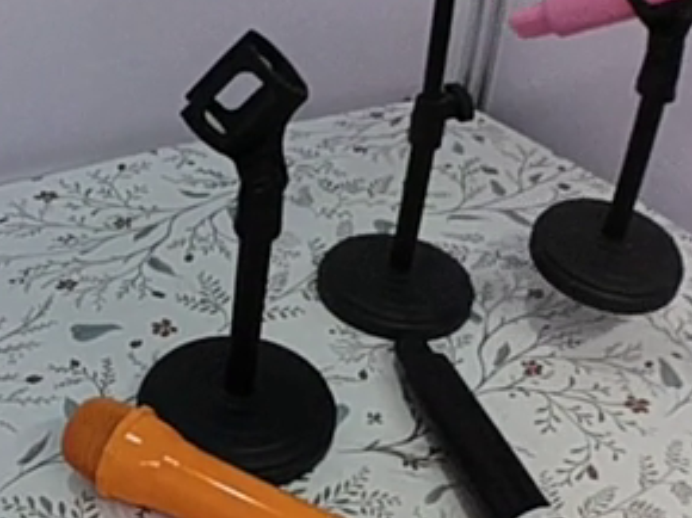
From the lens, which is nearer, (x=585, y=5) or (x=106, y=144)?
(x=585, y=5)

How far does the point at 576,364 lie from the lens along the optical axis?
54.0cm

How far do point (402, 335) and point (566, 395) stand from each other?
4.53 inches

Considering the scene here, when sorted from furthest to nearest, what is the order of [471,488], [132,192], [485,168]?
[485,168] → [132,192] → [471,488]

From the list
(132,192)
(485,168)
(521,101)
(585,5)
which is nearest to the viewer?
(585,5)

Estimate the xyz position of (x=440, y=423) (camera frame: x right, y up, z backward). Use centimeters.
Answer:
(5.3, -9.1, -44.4)

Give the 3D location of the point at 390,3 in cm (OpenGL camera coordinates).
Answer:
(5.1, 26.8, -83.2)

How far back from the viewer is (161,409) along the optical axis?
1.393 feet

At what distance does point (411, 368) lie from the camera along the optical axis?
1.573 feet

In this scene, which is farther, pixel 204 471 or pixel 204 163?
pixel 204 163

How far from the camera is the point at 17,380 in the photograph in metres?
0.445

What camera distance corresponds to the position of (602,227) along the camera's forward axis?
1.822 ft

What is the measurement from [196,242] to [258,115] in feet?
0.875

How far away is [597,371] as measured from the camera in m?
0.536

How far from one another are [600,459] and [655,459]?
0.039 metres

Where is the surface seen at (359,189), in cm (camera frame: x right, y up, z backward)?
(1.2, 6.0, -70.4)

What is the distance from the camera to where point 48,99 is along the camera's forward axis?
644 millimetres

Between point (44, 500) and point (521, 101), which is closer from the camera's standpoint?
point (44, 500)

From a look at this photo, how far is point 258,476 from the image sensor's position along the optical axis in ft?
1.328

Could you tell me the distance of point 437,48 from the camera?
0.480 meters

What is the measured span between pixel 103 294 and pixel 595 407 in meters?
0.332

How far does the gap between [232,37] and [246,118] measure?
0.417 m

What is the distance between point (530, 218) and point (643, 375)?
208 millimetres
